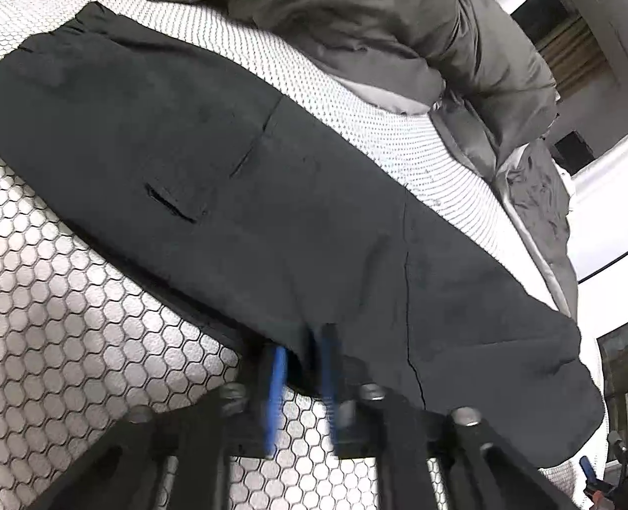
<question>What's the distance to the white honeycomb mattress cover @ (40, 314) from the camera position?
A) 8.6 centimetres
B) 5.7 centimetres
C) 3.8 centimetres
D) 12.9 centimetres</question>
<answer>A</answer>
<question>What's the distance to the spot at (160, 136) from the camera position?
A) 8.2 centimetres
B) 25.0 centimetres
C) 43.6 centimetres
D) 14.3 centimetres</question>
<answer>D</answer>
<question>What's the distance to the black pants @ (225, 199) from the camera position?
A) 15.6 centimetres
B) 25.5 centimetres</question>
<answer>A</answer>
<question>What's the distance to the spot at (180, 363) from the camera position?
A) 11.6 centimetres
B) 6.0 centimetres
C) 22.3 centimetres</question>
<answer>A</answer>
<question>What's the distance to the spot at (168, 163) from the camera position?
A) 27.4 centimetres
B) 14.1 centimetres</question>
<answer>B</answer>
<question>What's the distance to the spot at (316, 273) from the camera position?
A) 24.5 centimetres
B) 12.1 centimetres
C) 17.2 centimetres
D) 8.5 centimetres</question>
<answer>C</answer>
